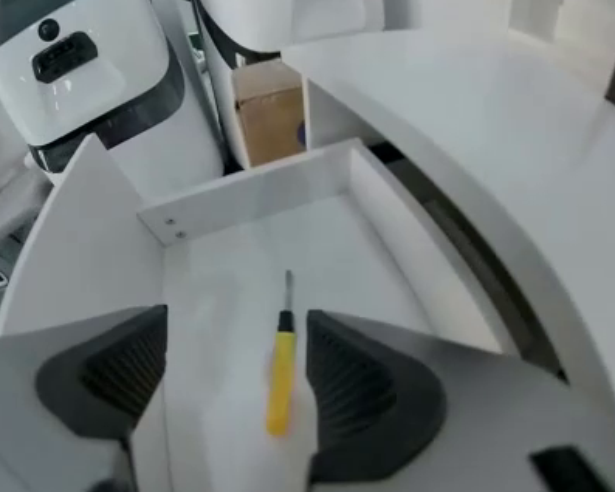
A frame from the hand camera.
- More than 7 cm between the camera and the spot at (58, 28)?
= yes
- Camera distance of the open drawer @ (251, 189) (cm)? A rough figure will do. Write "absent" for anything that's not in the picture.
= 27
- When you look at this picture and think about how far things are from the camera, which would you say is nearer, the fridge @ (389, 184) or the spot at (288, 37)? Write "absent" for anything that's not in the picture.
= absent
